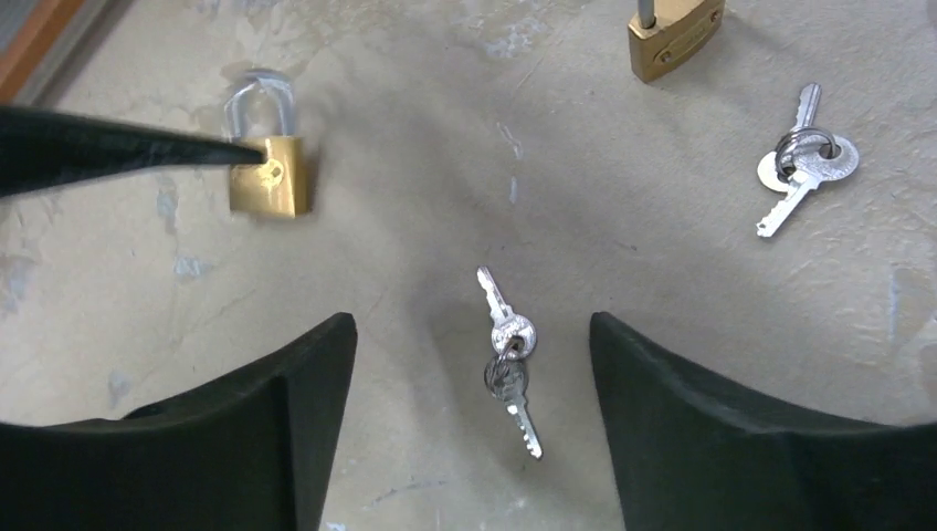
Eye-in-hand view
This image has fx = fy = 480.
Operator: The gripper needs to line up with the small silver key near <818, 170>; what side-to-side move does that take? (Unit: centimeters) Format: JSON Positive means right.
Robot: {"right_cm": 9.8}
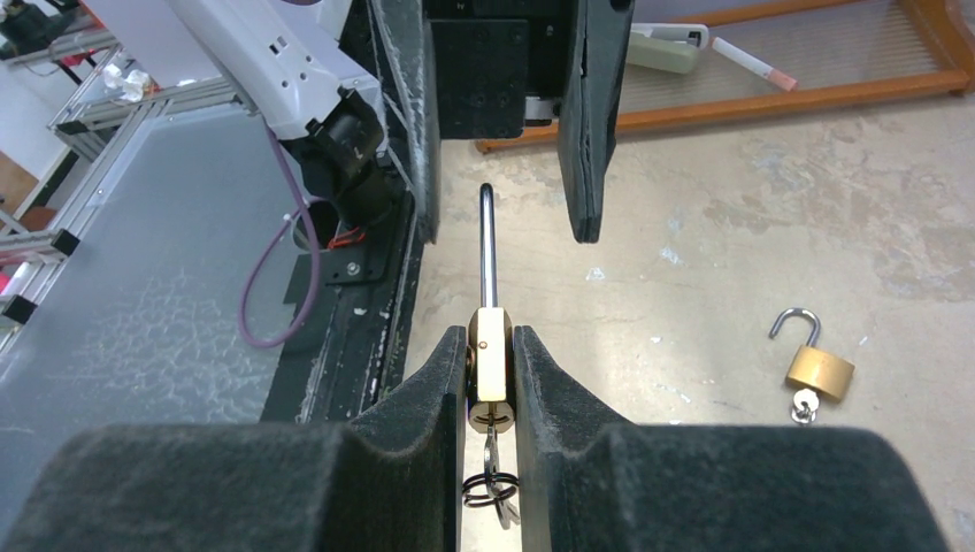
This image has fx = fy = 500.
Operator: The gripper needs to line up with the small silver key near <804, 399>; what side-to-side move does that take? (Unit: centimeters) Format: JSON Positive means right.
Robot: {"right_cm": 22.5}
